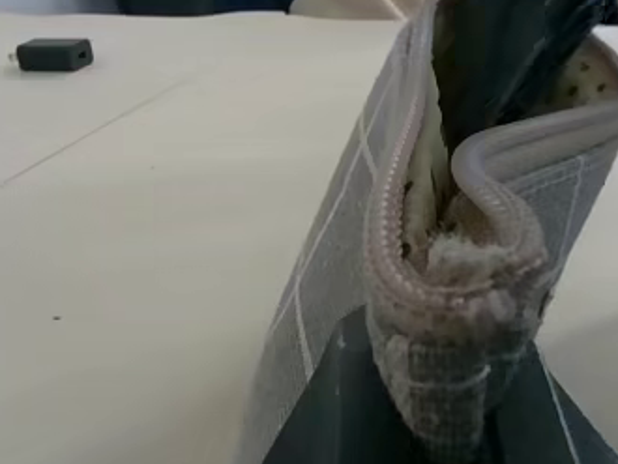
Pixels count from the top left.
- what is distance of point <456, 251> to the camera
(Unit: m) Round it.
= 0.06
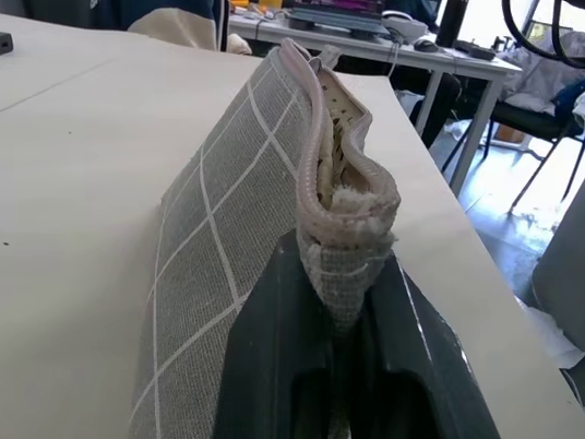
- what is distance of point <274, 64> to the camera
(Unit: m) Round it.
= 0.16
